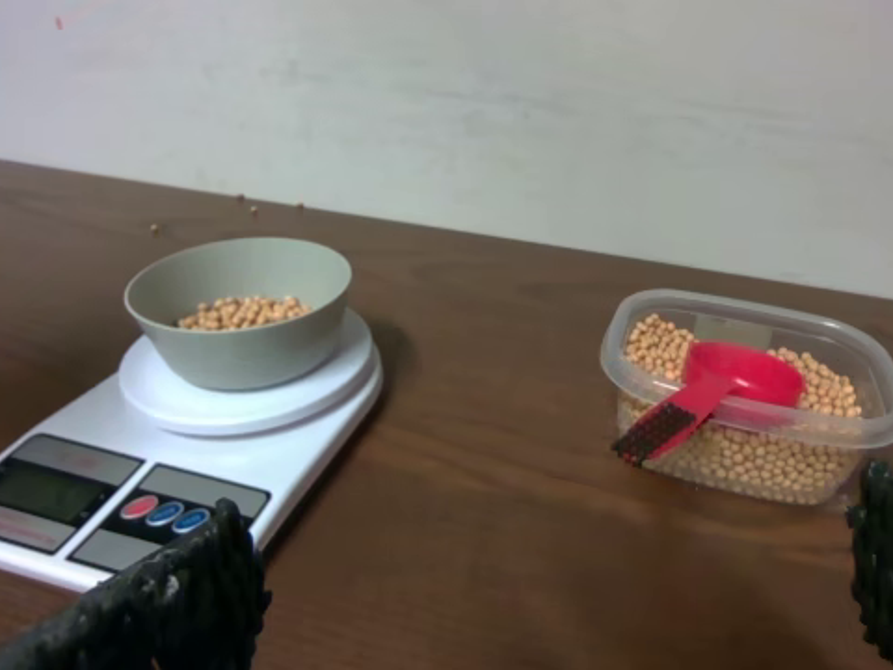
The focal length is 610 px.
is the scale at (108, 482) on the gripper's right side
nope
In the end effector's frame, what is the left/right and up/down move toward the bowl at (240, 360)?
left 15.4 cm and down 7.1 cm
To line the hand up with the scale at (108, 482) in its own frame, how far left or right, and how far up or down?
left 21.1 cm and down 11.8 cm
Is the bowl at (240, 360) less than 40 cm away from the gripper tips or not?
yep
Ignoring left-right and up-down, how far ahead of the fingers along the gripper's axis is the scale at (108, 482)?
16.3 cm
